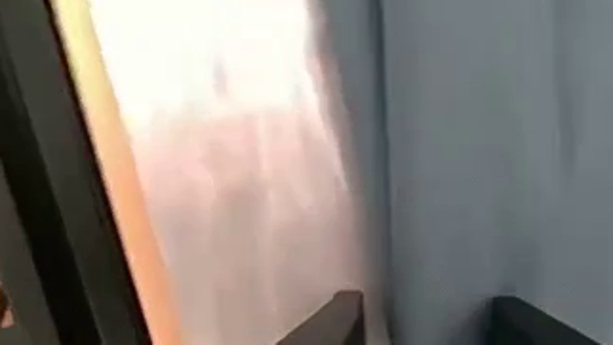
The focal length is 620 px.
Question: i need the depth for pixel (x=494, y=311)
(Unit: m) Roughly is fine.
Answer: About 0.10 m.

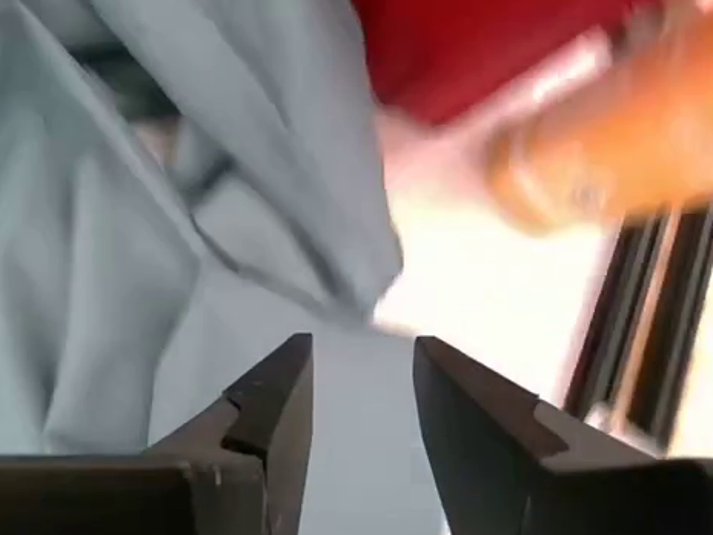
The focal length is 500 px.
Question: i need the depth for pixel (x=218, y=106)
(Unit: m) Roughly is fine.
Answer: About 0.22 m.

